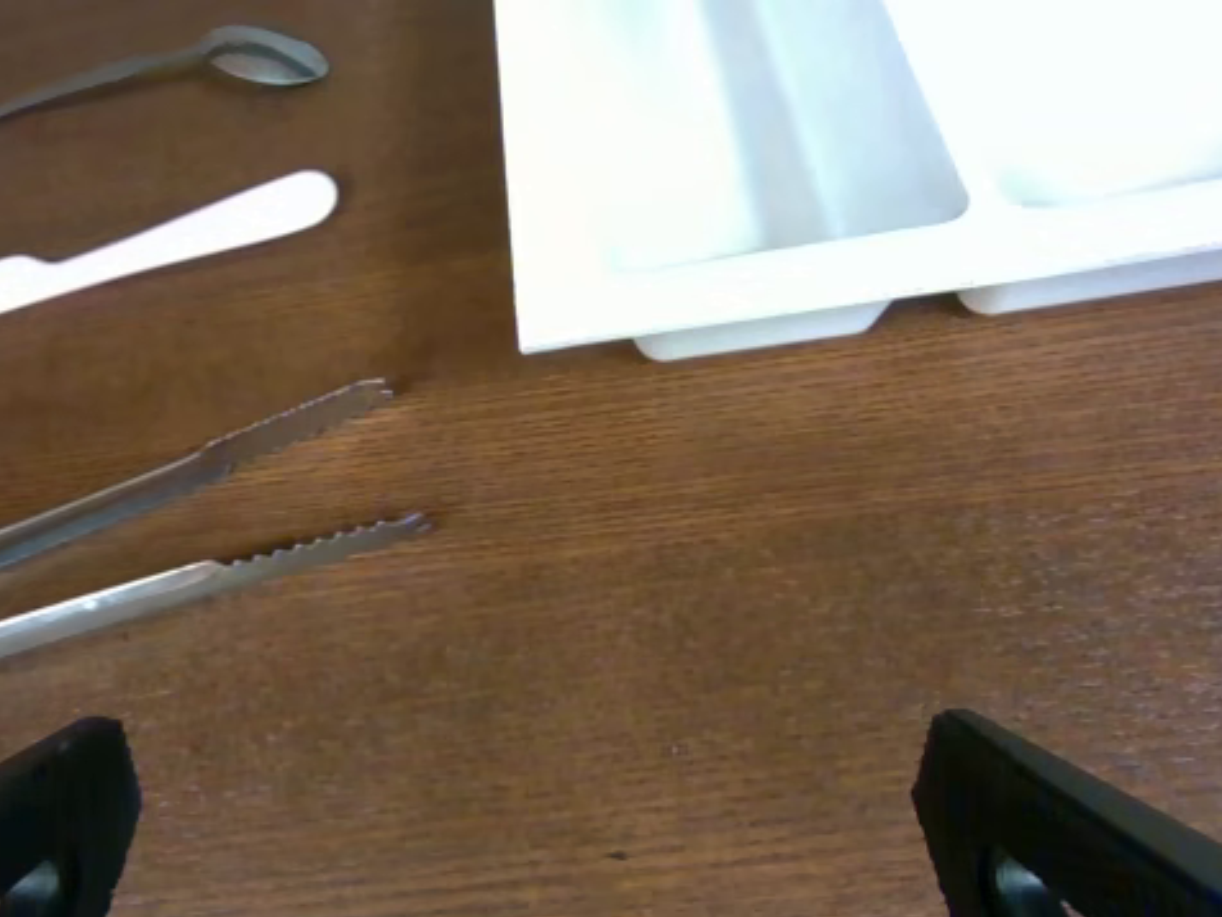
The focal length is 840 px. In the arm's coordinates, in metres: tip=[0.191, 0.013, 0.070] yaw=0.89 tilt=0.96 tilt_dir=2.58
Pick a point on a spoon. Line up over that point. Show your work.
Spoon: at (268, 60)
Going straight down, the gripper lands at: (593, 823)
Gap right in the image ≈ -0.105 m
Gap up in the image ≈ 0.244 m
Image right, in the arm's axes = (cos(yaw), sin(yaw)) = (cos(0.89), sin(0.89)) = (0.629, 0.777)
Image up, in the arm's axes = (-sin(yaw), cos(yaw)) = (-0.777, 0.629)
Move = gap right × image right + gap up × image up = -0.105 × (0.629, 0.777) + 0.244 × (-0.777, 0.629) = (-0.256, 0.072) m
Target = tip + move = (0.191, 0.013) + (-0.256, 0.072) = (-0.065, 0.085) m
Length of the move = √((-0.256)² + 0.072²) = 0.266 m
Lined up before moving (within 0.02 m)? 0.266 ≥ 0.02, so no
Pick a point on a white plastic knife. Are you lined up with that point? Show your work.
White plastic knife: at (275, 209)
Going straight down, the gripper lands at: (593, 823)
Gap right in the image ≈ -0.092 m
Gap up in the image ≈ 0.174 m
Image right, in the arm's axes = (cos(yaw), sin(yaw)) = (cos(0.89), sin(0.89)) = (0.629, 0.777)
Image up, in the arm's axes = (-sin(yaw), cos(yaw)) = (-0.777, 0.629)
Move = gap right × image right + gap up × image up = -0.092 × (0.629, 0.777) + 0.174 × (-0.777, 0.629) = (-0.193, 0.038) m
Target = tip + move = (0.191, 0.013) + (-0.193, 0.038) = (-0.002, 0.051) m
Length of the move = √((-0.193)² + 0.038²) = 0.197 m
Lined up (within 0.02 m)? 0.197 ≥ 0.02, so no
